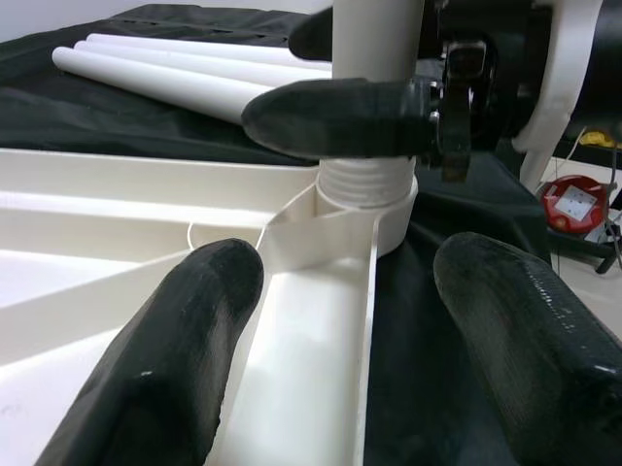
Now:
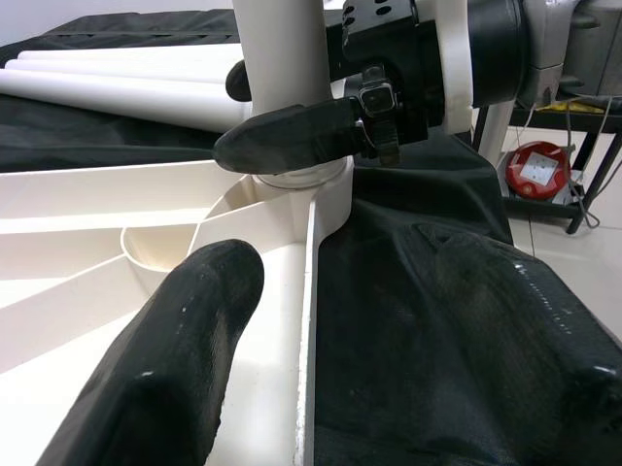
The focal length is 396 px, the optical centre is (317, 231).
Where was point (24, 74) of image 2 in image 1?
[92, 56]
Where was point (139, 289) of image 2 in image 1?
hidden
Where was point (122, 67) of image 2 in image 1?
[185, 60]
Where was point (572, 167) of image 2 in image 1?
[611, 206]
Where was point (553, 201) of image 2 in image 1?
[586, 238]
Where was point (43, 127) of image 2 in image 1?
[105, 110]
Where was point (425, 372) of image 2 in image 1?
[461, 404]
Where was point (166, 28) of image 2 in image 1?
[226, 24]
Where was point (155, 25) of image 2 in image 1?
[215, 20]
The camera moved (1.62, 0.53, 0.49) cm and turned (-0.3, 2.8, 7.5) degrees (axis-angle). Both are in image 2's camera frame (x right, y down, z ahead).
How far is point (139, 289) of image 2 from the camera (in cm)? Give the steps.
Match in image 1: hidden, so can't triangulate
Depth by eye ≈ 18.7 cm
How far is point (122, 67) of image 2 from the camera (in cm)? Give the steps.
Match in image 1: (185, 60)
Lens distortion: small
Corrected for the turn = (185, 60) rotated by (0.3, -2.8, -7.5) degrees = (141, 75)
Shift in x = 141 − 122 = 19 px
Pixels from centre = 141 − 317 = -176 px
Depth = (focal length × move right − pixels from centre × move ahead) ÷ shift = (396 × 1.62 − (-176) × 0.49) ÷ 19 = (641.52 − (-86.24)) ÷ 19 = 727.76 ÷ 19 = 38.3 cm
